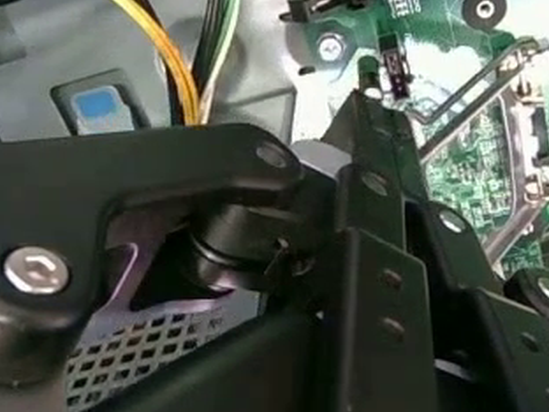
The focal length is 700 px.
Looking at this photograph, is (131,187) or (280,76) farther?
(280,76)

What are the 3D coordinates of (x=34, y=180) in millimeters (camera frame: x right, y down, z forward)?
(-29, -3, 86)

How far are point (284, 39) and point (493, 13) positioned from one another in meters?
0.06

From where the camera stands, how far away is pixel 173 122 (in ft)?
0.64

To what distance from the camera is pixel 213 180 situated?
0.10 m

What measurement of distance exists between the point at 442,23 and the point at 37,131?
0.13 metres

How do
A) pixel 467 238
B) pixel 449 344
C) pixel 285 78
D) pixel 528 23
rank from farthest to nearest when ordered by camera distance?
pixel 285 78 > pixel 528 23 > pixel 467 238 > pixel 449 344

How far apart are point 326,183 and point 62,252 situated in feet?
0.19

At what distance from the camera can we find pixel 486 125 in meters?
0.20

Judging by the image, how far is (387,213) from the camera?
0.12 m

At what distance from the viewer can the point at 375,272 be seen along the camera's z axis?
9.3cm

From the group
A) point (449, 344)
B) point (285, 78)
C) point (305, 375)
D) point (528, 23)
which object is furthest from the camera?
point (285, 78)

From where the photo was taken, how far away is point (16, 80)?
0.729 feet

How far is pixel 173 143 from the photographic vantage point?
106 mm

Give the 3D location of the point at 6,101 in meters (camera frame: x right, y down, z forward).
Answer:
(-0.085, -0.034, 0.226)

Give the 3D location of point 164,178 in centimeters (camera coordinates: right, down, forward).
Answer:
(-1.5, -0.4, 9.7)

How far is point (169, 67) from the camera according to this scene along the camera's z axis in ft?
0.57

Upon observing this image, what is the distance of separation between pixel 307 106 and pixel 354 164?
9.3cm

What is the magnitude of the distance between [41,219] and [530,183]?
0.549 feet

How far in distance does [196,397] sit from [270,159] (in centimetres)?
5.1

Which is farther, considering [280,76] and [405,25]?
[280,76]

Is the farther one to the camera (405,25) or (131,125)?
(131,125)

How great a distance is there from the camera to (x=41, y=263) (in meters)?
0.08
